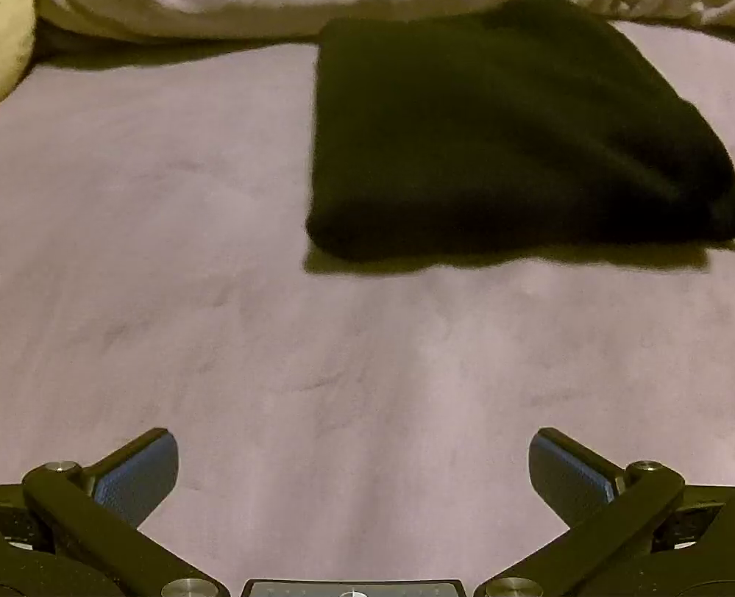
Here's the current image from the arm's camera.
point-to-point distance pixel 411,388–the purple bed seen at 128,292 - 185 millimetres
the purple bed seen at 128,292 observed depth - 323 millimetres
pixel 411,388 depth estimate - 271 millimetres
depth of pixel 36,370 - 281 millimetres
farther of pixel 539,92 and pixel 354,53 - Pixel 354,53
